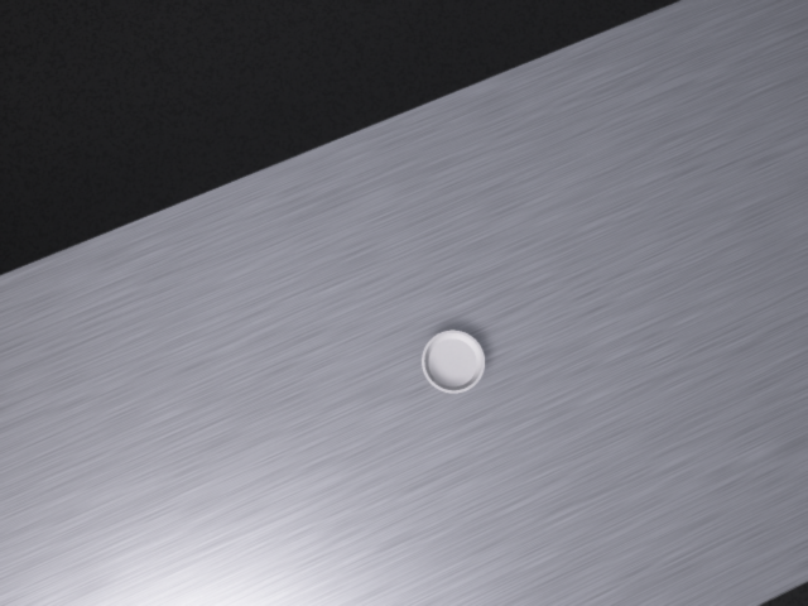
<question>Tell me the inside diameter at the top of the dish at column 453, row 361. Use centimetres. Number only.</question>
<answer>5.3</answer>
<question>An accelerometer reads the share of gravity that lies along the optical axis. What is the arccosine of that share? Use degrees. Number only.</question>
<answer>12</answer>
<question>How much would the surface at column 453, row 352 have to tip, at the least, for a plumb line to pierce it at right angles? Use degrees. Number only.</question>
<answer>0</answer>
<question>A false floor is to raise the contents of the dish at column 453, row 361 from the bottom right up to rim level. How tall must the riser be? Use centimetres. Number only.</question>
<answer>0.8</answer>
